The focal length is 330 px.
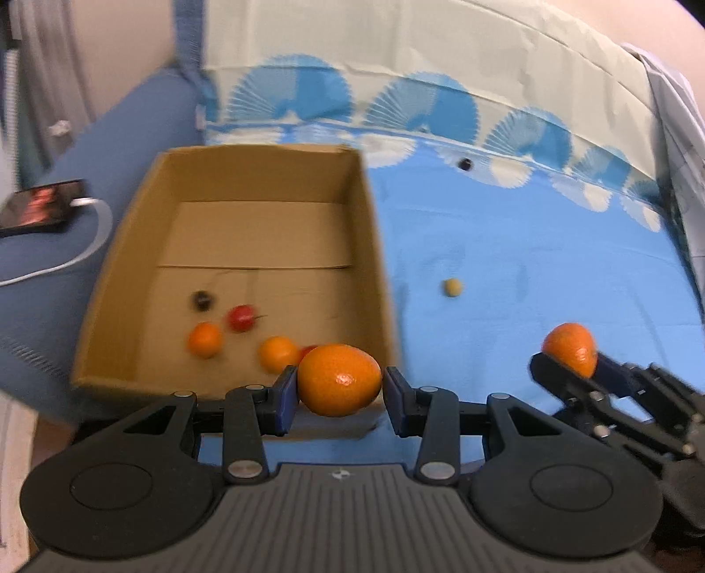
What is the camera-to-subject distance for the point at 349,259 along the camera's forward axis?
43.1cm

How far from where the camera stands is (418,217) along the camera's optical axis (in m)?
0.533

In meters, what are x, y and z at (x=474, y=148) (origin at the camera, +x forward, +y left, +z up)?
(0.683, -0.311, 0.349)

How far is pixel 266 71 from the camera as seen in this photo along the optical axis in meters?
0.544

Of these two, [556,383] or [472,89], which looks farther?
[472,89]

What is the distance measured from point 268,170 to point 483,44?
55.0cm

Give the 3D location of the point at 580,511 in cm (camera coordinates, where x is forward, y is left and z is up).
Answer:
(3.9, -4.4, -4.0)

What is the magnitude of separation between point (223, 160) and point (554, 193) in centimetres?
71.7

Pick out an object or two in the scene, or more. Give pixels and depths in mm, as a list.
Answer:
- open cardboard box [132, 281]: 324 mm
- red cherry tomato [242, 317]: 346 mm
- yellowish fruit [451, 286]: 445 mm
- mandarin [340, 380]: 122 mm
- dark berry [202, 301]: 359 mm
- bed [550, 246]: 537 mm

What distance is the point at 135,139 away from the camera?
38.5cm

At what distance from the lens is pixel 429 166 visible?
0.621 m

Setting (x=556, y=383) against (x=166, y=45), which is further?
(x=166, y=45)

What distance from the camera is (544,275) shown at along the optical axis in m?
0.493

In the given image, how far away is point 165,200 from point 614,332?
76.5 centimetres

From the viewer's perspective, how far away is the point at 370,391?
0.416ft

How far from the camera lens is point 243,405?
88 mm

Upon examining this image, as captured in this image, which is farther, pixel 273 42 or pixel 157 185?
pixel 273 42

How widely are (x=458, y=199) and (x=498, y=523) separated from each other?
60.6 cm
